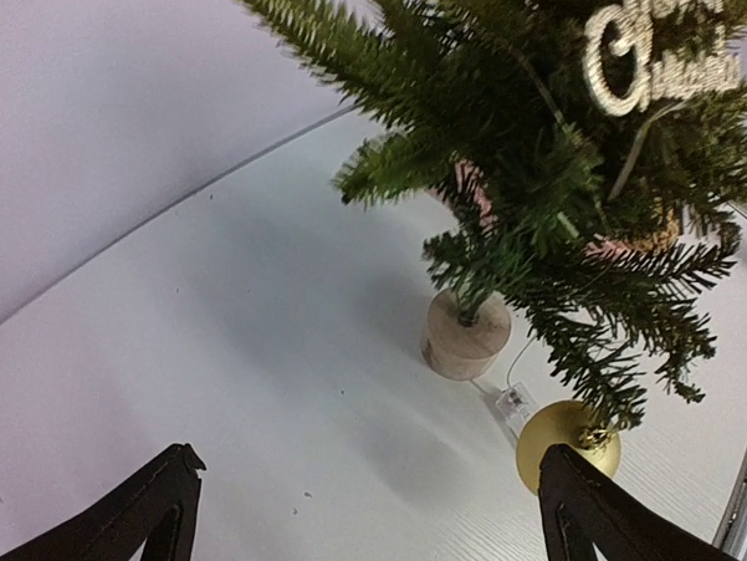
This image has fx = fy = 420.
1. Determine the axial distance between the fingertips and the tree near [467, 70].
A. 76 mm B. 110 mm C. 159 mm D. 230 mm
A
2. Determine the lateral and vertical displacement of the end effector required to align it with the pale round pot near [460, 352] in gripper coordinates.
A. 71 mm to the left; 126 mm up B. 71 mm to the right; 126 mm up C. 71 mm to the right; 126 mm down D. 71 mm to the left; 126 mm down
C
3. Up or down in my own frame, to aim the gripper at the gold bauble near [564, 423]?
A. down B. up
A
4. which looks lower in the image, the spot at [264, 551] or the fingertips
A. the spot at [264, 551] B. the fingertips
A
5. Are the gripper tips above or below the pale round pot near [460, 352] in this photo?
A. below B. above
A
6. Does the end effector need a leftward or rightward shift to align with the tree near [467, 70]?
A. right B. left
A
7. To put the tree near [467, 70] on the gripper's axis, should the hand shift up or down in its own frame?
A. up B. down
A
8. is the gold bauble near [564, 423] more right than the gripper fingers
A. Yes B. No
A
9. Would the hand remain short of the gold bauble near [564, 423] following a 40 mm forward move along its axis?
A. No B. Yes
B
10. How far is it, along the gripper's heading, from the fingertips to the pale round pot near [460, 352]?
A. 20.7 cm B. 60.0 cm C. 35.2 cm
A
